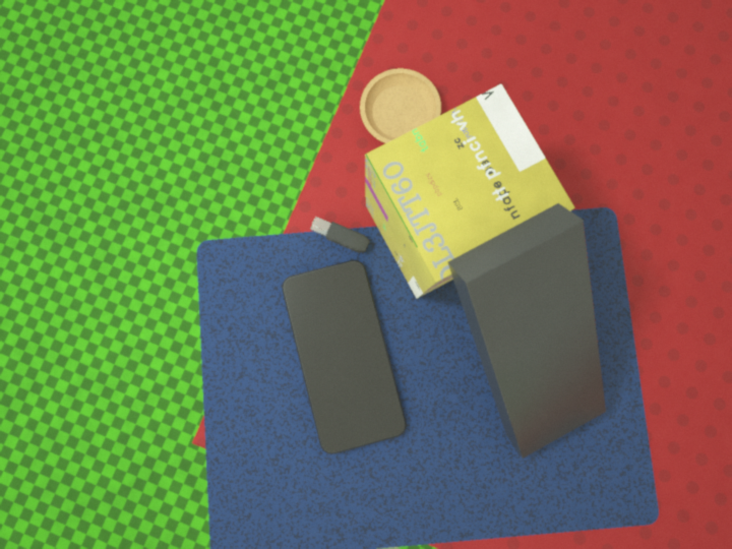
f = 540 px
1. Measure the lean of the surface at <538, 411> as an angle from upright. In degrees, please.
Approx. 46 deg
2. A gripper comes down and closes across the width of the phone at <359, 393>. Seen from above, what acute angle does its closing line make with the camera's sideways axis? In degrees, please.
Approx. 13 deg
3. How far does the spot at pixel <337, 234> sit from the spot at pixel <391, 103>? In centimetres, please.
Approx. 13.4 cm
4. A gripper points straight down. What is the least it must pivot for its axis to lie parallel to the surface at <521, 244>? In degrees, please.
Approx. 44 deg
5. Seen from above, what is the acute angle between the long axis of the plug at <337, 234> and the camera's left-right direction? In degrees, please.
Approx. 24 deg
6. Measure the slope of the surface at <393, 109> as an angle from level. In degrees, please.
Approx. 0 deg
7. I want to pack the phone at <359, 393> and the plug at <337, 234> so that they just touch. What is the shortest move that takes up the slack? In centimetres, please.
Approx. 0.7 cm
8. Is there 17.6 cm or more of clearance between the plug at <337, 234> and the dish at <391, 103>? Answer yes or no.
No
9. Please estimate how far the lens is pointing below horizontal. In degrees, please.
Approx. 83 deg
